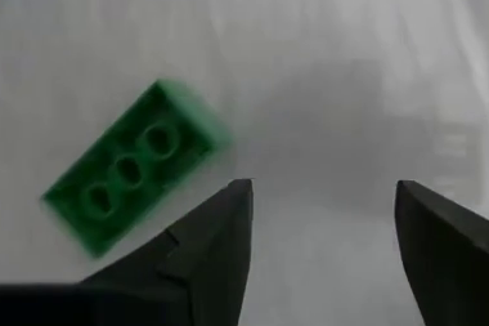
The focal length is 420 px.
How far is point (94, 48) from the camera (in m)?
0.175
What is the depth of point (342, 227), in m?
0.168
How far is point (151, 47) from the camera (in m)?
0.172
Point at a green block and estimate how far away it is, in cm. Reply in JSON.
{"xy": [167, 133], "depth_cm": 14.8}
